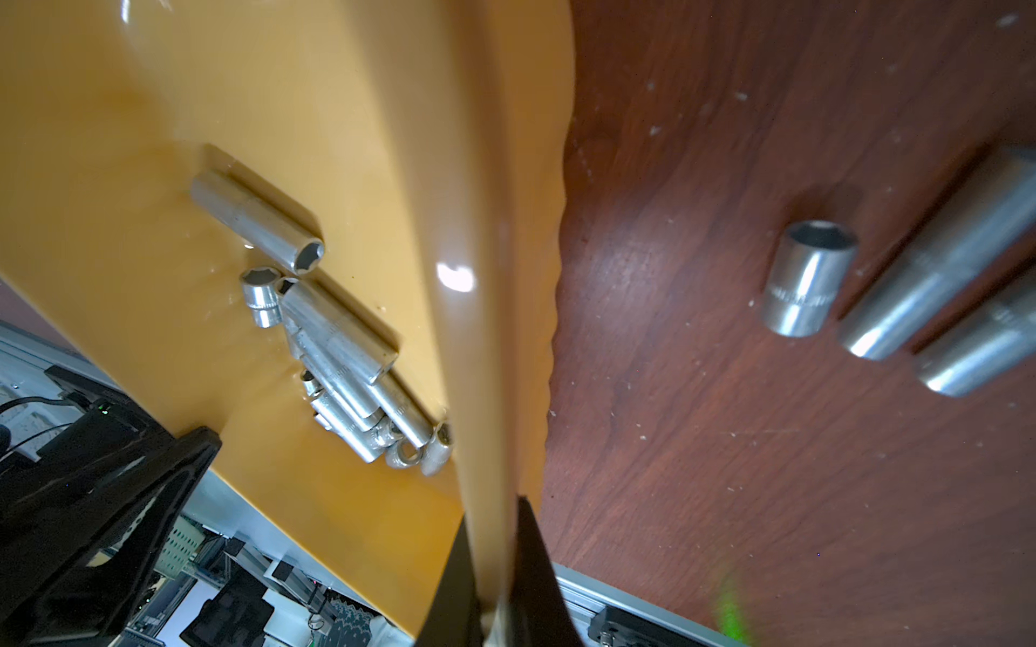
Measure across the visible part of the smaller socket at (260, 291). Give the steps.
Actual size ≈ 3.1 cm
Opposite edges: (260, 267), (261, 327)
Size in pixels = √((261 − 260)² + (327 − 267)²) = 60 px
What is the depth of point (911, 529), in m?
0.141
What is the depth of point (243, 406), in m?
0.207
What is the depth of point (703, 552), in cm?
20.0
